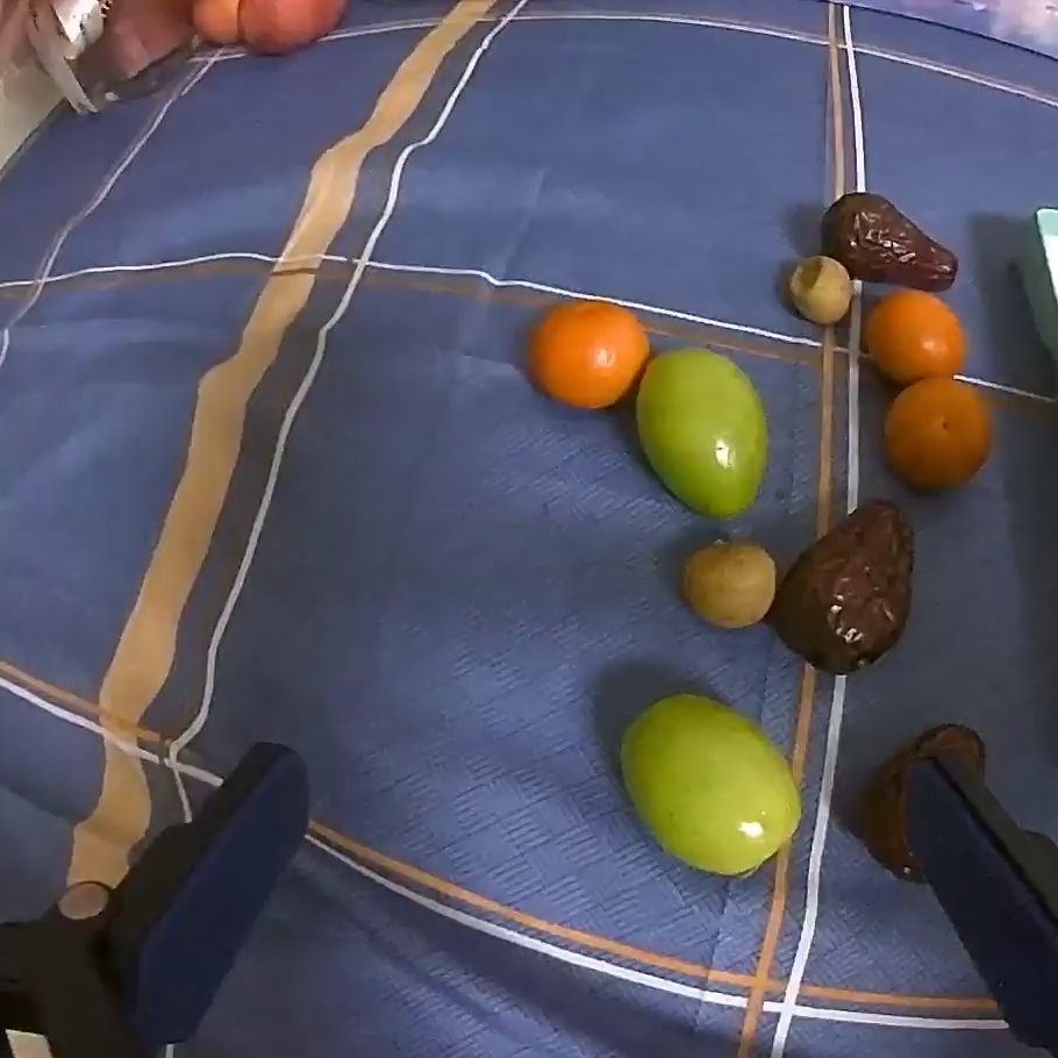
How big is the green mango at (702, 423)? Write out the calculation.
Actual size ≈ 4.9 cm
Endpoints: (702, 349), (702, 514)
Size in pixels = 514 − 349 = 165 px
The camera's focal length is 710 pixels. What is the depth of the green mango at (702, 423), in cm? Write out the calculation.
Depth = focal length × actual size / size in pixels = 710 × 4.9 / 165 = 21.1 cm
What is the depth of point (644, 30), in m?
0.318
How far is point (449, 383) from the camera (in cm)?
24.0
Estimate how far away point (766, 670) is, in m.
0.196
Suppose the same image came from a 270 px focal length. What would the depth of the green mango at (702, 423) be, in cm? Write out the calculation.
Depth = focal length × actual size / size in pixels = 270 × 4.9 / 165 = 8.0 cm
